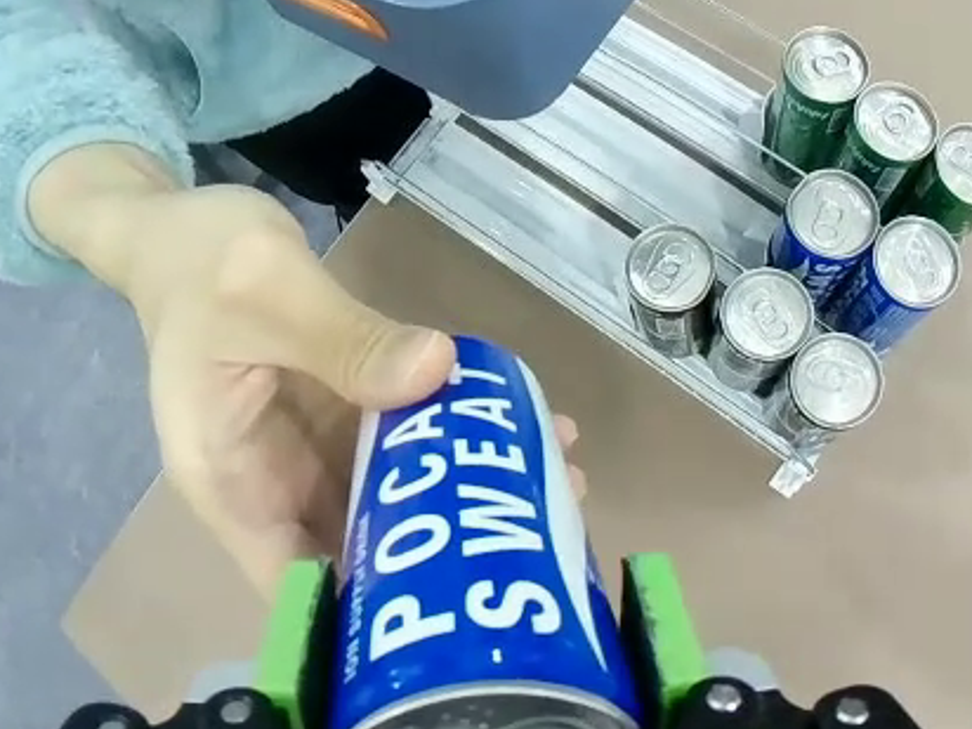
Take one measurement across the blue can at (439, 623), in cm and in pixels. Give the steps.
True size: about 4.4 cm
Endpoints: (334, 655), (596, 576)
Size in pixels = sqrt((596 - 334)^2 + (655 - 576)^2) = 274 px
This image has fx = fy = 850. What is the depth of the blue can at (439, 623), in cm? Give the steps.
Distance from the camera = focal length * true size / size in pixels = 850 * 4.4 / 274 = 13.6 cm
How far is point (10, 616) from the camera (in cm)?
154.3
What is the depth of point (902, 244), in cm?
41.9
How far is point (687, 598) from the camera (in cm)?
53.4
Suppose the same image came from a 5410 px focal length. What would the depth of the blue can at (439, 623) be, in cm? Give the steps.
Distance from the camera = focal length * true size / size in pixels = 5410 * 4.4 / 274 = 86.9 cm
